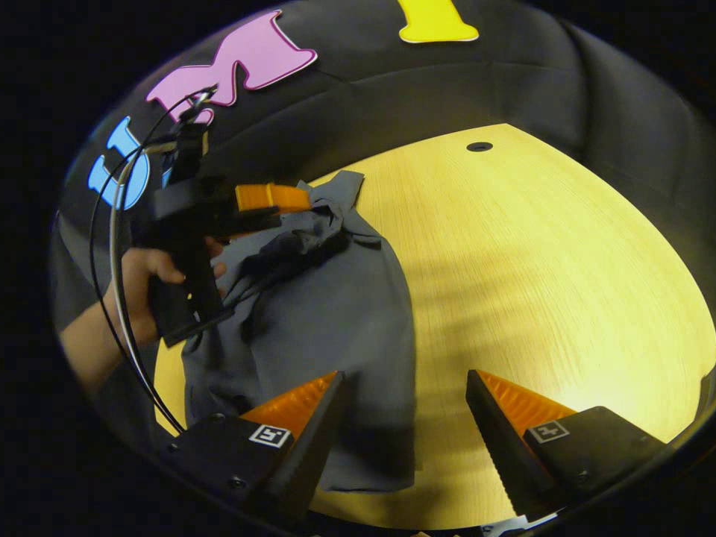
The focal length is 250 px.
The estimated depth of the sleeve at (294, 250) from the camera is 306 mm.
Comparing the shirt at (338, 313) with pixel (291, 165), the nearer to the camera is the shirt at (338, 313).
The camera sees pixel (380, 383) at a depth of 182 mm.
